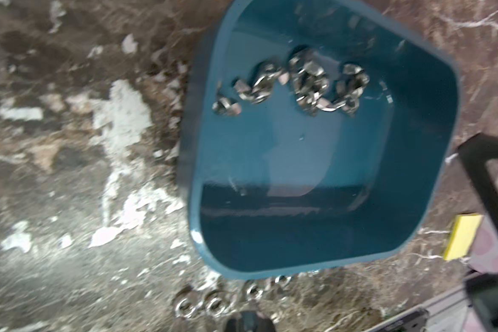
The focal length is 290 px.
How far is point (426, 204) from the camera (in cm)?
26.6
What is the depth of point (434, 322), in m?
0.55
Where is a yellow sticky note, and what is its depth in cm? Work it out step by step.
Location: (466, 223)
Opposite edges: (452, 259), (471, 213)
Size in pixels = sqrt((471 - 452)^2 + (259 - 213)^2) = 50 px
Actual size ≈ 8.2 cm
Depth = focal length * actual size / size in pixels = 290 * 8.2 / 50 = 47.6 cm
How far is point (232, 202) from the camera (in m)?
0.23
